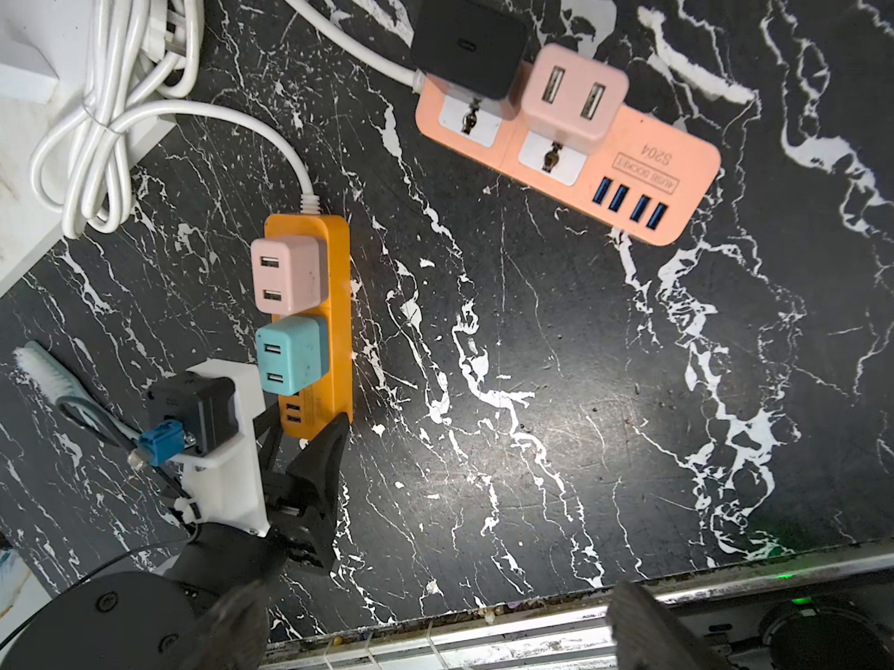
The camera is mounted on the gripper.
the orange socket strip located at (327, 399) distance (gripper tips) (centimetres): 23.0
